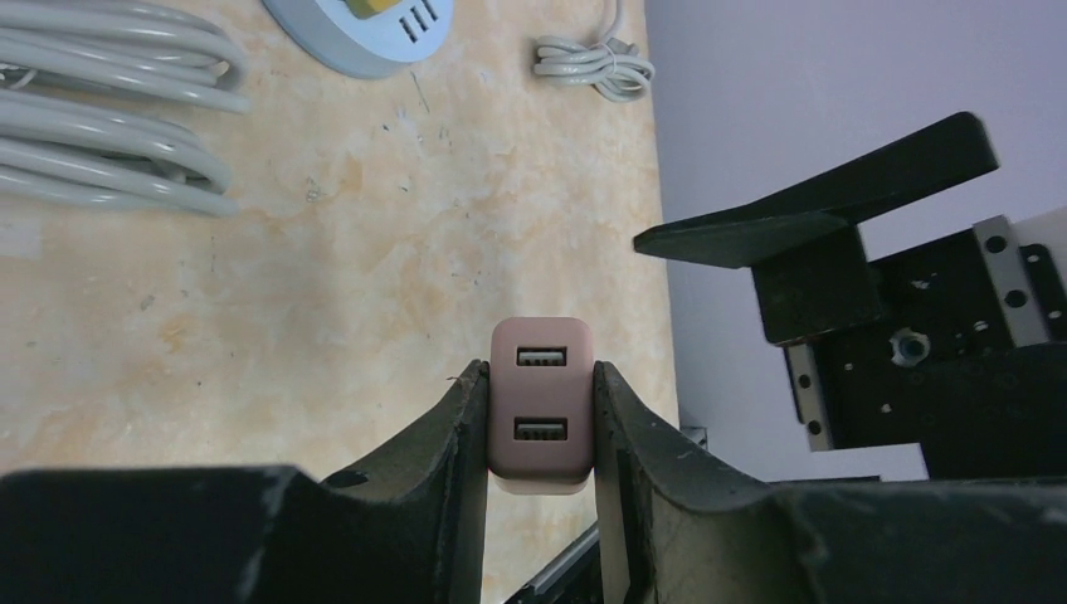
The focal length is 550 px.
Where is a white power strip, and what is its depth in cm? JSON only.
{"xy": [365, 47], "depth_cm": 25.2}
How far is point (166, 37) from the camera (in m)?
0.177
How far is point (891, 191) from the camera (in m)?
0.192
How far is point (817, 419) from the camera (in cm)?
22.7
